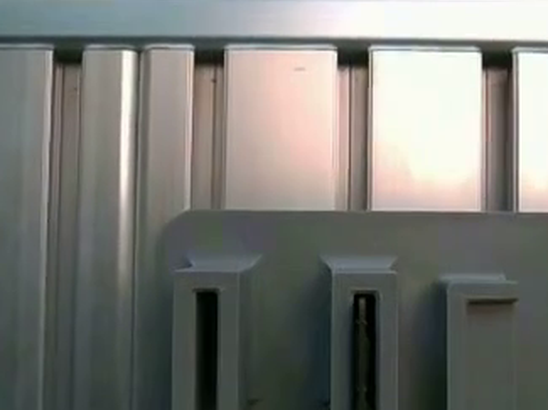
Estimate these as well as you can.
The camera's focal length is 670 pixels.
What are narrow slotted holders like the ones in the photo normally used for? They are normally used to hold thin items in place.
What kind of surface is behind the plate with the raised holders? Behind it is a shiny, silvery metal-looking surface with vertical grooves.
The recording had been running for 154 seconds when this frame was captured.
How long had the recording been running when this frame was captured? It had been running for 154 seconds.
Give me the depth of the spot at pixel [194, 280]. Roughly 0.156 m.
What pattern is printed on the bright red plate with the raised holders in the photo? The plate with the raised holders is not bright red or patterned; it is plain grey.
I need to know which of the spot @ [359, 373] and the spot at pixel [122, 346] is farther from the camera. That's the spot at pixel [122, 346].
